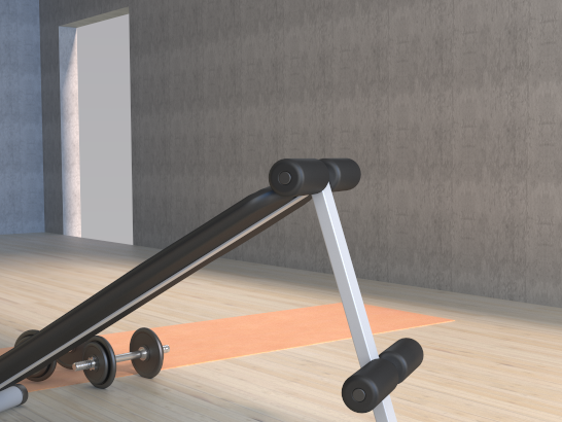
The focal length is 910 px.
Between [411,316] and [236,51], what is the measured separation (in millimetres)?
3005

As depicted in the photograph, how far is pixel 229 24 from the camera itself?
21.9 feet

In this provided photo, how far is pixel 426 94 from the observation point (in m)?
5.17

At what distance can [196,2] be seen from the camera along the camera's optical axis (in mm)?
7018

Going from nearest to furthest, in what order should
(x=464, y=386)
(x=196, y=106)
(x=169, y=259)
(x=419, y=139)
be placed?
(x=169, y=259) → (x=464, y=386) → (x=419, y=139) → (x=196, y=106)

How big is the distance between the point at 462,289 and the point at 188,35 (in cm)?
325

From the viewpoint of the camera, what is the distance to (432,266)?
204 inches

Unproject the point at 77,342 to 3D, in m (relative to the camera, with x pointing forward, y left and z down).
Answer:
(2.49, 0.56, 0.36)

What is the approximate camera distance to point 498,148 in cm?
479

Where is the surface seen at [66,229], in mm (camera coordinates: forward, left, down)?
(9116, 2146, 181)

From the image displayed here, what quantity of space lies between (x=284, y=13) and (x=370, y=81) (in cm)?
98

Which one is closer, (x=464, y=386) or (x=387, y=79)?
(x=464, y=386)

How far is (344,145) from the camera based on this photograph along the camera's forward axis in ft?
18.8

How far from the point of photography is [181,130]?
7257 millimetres

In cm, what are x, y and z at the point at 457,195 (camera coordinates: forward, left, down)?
(502, -97, -9)

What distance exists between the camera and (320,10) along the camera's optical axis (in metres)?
5.87

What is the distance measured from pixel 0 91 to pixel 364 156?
491cm

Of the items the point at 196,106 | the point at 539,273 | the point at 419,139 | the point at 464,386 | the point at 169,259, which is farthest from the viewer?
the point at 196,106

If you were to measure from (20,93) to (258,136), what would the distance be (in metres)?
3.79

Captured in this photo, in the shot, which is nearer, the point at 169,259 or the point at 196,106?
the point at 169,259

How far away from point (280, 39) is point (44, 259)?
2415 mm

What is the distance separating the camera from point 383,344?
367cm
